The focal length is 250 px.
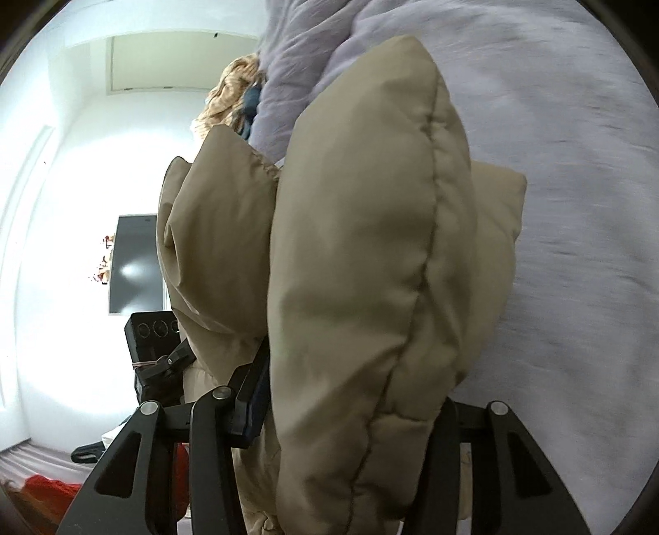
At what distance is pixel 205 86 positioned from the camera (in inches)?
75.50

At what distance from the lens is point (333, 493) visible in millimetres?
53

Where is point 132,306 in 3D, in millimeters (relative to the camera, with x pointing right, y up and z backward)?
(-1223, -170, -1273)

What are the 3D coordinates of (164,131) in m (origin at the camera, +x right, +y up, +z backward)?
(-1.451, 1.348, -1.670)

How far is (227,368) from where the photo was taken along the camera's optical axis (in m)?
0.113

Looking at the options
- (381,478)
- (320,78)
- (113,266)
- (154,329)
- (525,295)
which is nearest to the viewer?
(381,478)

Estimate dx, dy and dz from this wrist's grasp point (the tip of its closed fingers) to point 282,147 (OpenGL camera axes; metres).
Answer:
(-0.084, 0.299, -0.317)

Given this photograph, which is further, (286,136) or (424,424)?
(286,136)

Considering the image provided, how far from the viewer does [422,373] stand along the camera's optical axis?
5.5 centimetres

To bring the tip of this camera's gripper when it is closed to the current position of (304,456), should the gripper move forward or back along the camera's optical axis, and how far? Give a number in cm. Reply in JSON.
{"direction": "back", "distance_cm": 7.4}

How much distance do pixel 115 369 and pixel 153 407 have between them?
6.100 ft

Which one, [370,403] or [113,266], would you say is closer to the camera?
[370,403]

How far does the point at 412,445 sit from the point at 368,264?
4.9 centimetres

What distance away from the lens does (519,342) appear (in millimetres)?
127

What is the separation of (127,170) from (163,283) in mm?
1063

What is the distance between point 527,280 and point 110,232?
2.046 meters

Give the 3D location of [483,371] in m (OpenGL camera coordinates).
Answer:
(0.115, -0.066, -0.149)

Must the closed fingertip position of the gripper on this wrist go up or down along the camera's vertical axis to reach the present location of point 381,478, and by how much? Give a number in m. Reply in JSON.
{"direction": "down", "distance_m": 0.018}

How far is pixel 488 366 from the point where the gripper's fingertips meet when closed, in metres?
0.120

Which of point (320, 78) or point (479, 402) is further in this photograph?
point (320, 78)

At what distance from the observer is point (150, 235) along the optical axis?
143.2cm

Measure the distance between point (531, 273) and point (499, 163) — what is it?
0.082 metres

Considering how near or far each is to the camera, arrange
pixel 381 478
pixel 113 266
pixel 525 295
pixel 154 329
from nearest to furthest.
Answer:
pixel 381 478 < pixel 525 295 < pixel 154 329 < pixel 113 266

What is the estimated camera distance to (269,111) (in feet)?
1.378

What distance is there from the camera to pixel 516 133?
0.119 m

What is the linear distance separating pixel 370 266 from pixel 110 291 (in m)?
1.820

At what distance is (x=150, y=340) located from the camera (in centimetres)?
25.1
